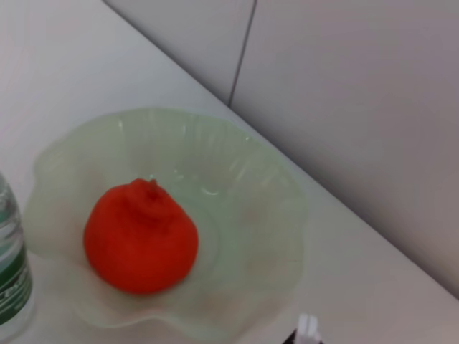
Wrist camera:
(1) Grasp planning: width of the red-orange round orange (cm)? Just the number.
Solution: 8.6
